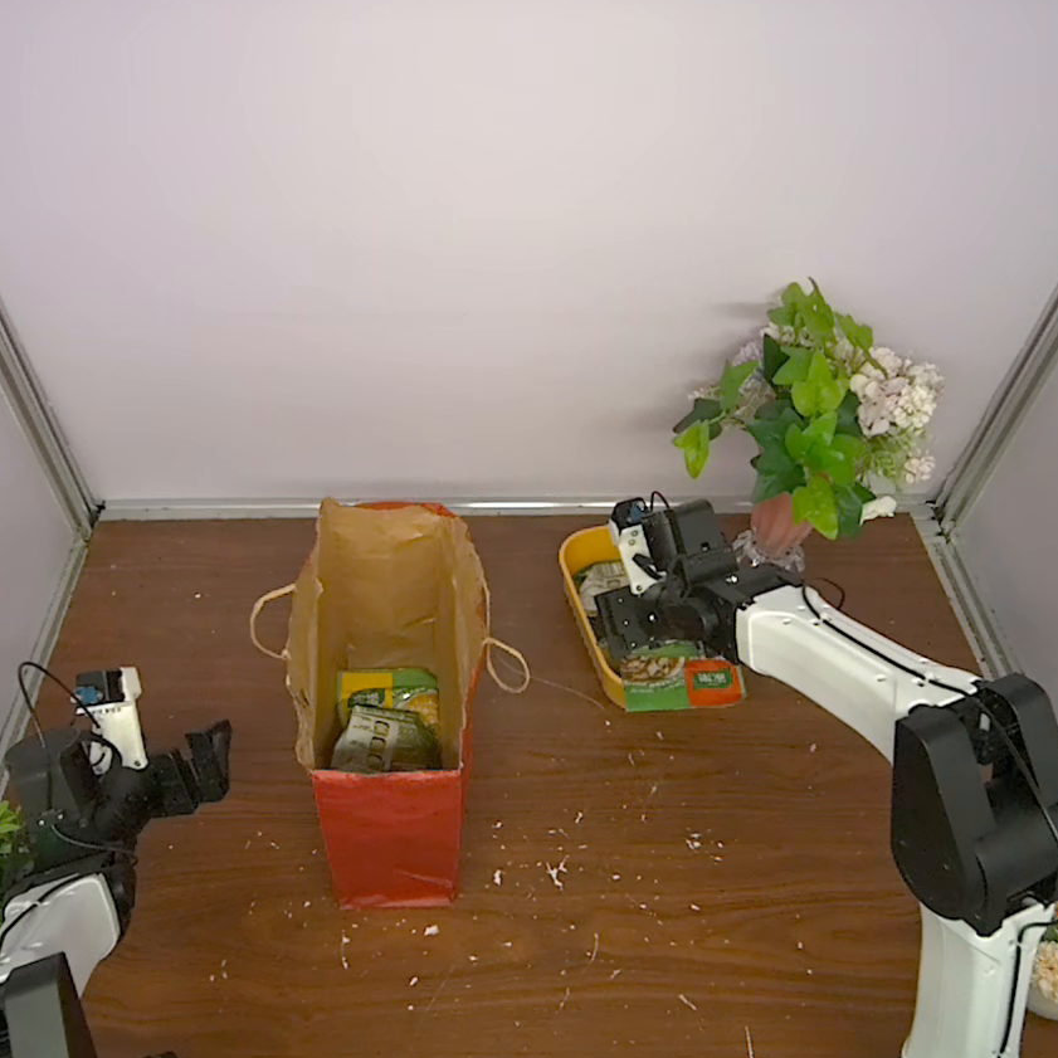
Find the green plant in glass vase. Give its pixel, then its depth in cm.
(815, 398), 88.8 cm
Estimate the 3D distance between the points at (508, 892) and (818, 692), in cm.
40.5
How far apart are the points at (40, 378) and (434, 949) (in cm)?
81.9
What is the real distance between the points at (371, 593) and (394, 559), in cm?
6.1
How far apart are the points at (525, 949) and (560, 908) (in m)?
0.05
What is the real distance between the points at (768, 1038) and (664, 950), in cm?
11.2
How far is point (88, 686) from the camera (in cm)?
78.3
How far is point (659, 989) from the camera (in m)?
0.84
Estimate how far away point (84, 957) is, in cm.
58.1
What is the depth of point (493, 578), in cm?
83.3
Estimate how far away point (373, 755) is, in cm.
93.9
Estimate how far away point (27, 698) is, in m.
0.67
